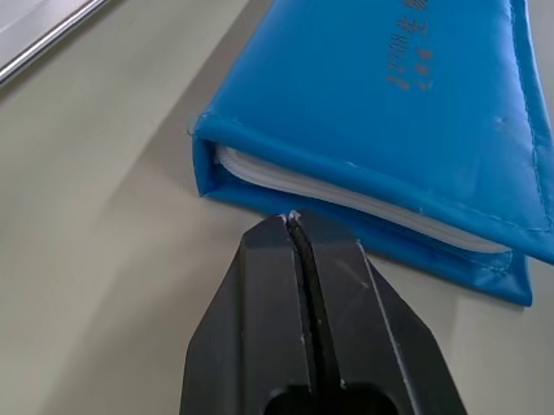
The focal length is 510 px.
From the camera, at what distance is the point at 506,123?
0.420 ft

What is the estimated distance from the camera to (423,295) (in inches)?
4.87

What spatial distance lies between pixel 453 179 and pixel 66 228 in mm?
85

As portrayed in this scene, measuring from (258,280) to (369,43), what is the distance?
0.295ft

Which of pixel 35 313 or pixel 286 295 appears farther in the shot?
pixel 35 313

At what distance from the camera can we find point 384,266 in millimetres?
127

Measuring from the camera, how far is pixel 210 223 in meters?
0.120

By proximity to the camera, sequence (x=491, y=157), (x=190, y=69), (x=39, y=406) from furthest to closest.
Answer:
(x=190, y=69)
(x=491, y=157)
(x=39, y=406)

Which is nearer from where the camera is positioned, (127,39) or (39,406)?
(39,406)

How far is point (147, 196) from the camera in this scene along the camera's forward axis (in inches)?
4.80

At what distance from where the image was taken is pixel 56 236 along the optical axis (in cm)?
11.1

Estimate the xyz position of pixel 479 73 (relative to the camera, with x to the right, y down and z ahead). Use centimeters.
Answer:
(5.5, -3.7, 14.1)

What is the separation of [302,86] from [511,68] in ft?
0.225

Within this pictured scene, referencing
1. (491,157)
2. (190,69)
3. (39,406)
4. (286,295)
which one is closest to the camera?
(286,295)

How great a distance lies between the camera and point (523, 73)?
0.148 meters

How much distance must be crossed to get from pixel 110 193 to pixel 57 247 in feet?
0.060

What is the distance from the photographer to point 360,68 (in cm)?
12.7

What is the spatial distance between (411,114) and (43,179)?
88mm

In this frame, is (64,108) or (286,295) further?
(64,108)

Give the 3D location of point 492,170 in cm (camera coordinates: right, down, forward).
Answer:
(4.7, -0.8, 11.5)

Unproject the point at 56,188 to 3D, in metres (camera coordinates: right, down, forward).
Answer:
(-0.052, -0.004, 0.118)

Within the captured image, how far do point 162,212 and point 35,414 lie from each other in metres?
0.050

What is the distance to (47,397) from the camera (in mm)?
91
